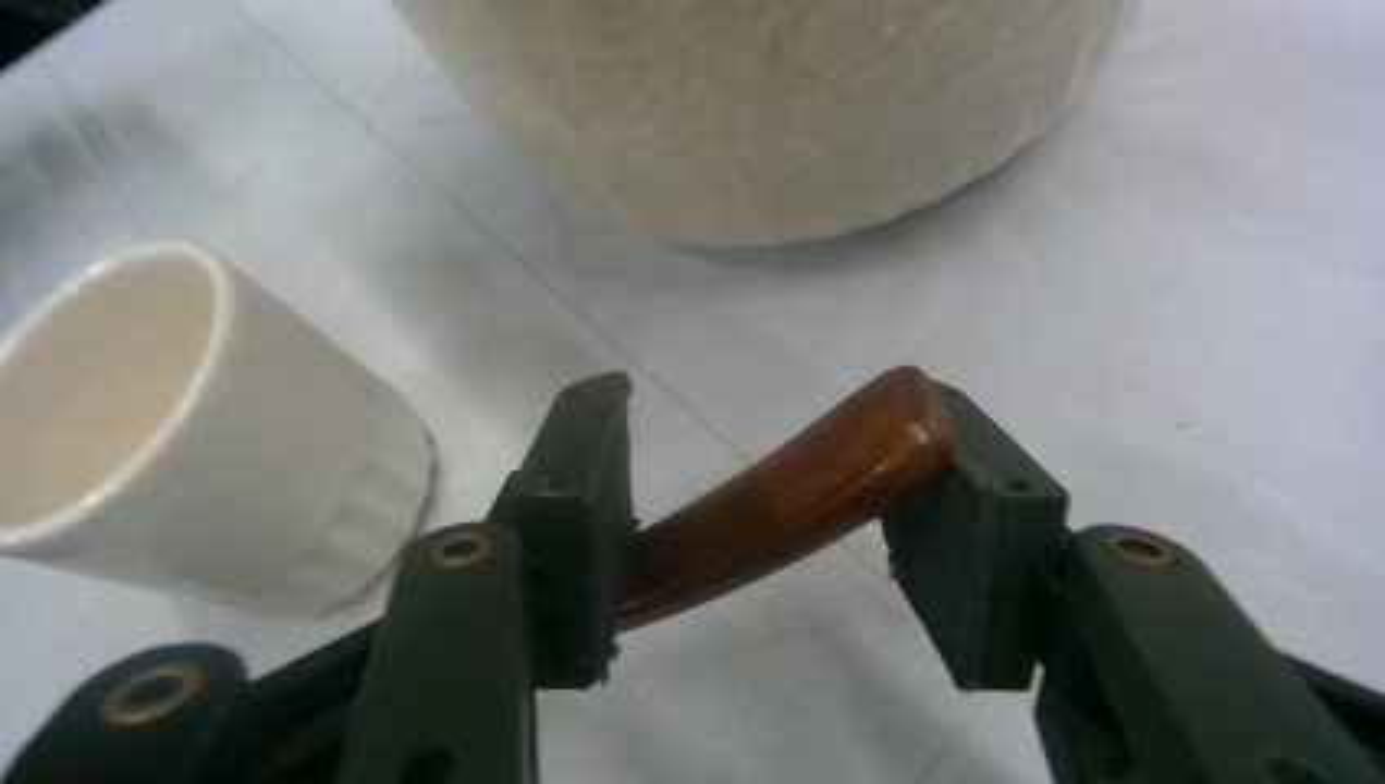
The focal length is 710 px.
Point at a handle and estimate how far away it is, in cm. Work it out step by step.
Location: (801, 481)
Edge pixels: (752, 466), (809, 553)
Span in pixels = sqrt((809 - 752)^2 + (553 - 466)^2) = 104 px
Actual span ≈ 1.3 cm
Depth = focal length * actual span / span in pixels = 710 * 1.3 / 104 = 8.9 cm
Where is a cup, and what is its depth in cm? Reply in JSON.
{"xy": [181, 426], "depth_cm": 11.6}
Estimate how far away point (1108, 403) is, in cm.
14.1
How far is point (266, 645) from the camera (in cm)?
17.4
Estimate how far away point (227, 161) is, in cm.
28.6
